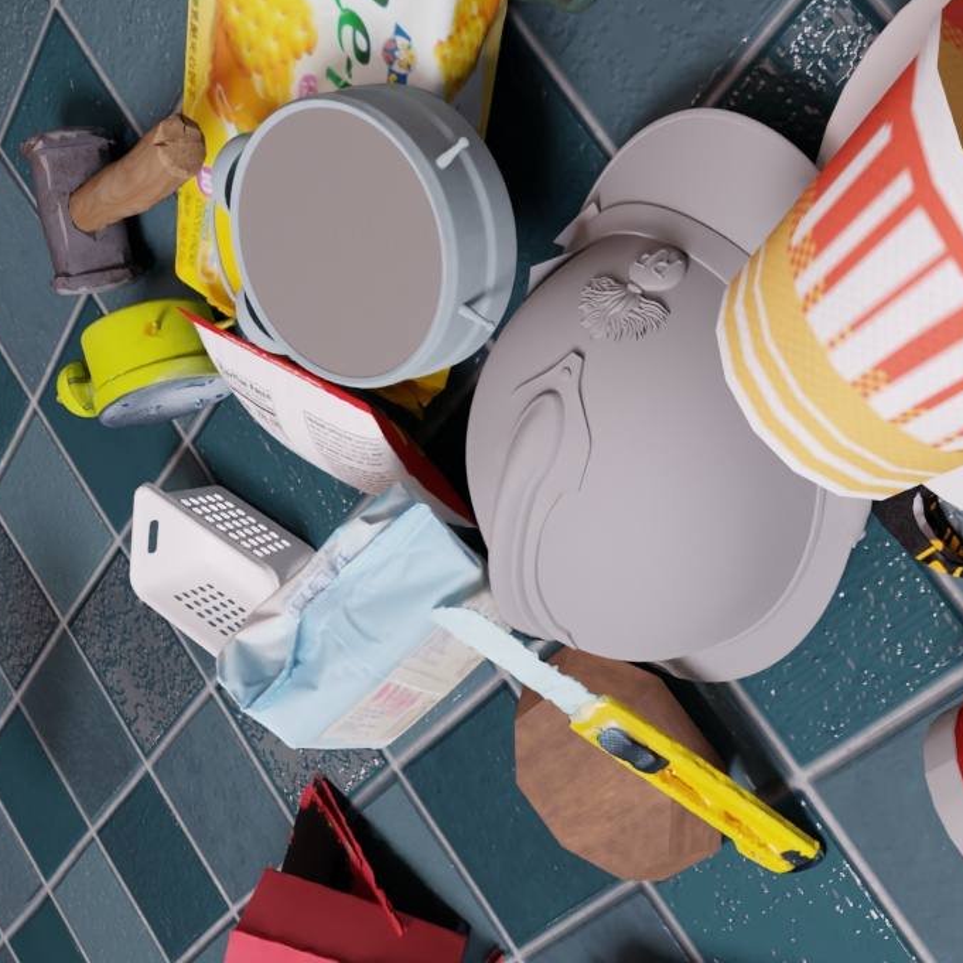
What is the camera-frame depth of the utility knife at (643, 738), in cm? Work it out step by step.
Opposite edges: (449, 608), (806, 868)
Physical size across the view ≈ 19.2 cm
Size in the image = √((806 - 449)² + (868 - 608)²) = 442 px
Focal length ≈ 1300 px
Distance from the camera = focal length · physical size / size in the image = 1300 · 19.2 / 442 = 56.5 cm
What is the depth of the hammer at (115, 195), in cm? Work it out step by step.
Opposite edges: (20, 152), (206, 152)
Physical size across the view ≈ 9.6 cm
Size in the image = 206 - 20 = 186 px
Distance from the camera = focal length · physical size / size in the image = 1300 · 9.6 / 186 = 67.1 cm
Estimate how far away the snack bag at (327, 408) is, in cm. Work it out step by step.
Opposite edges: (207, 352), (473, 517)
Physical size across the view ≈ 15.6 cm
Size in the image = √((473 - 207)² + (517 - 352)²) = 313 px
Distance from the camera = focal length · physical size / size in the image = 1300 · 15.6 / 313 = 64.8 cm
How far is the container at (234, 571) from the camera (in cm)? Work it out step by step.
Opposite edges: (134, 492), (270, 597)
Physical size across the view ≈ 10.4 cm
Size in the image = √((270 - 134)² + (597 - 492)²) = 172 px
Distance from the camera = focal length · physical size / size in the image = 1300 · 10.4 / 172 = 78.6 cm
